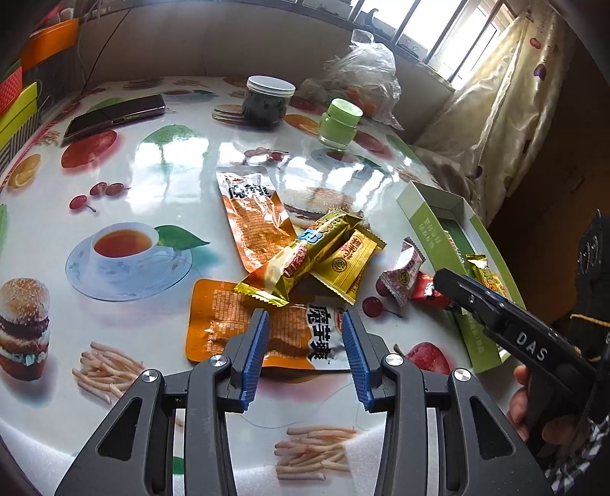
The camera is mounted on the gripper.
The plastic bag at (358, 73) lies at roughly 0.362 m from the camera.
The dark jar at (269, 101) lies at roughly 0.269 m from the camera.
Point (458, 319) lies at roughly 0.203 m from the camera.
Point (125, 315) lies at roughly 0.116 m from the camera.
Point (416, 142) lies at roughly 0.658 m from the camera.
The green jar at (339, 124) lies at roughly 0.287 m from the camera.
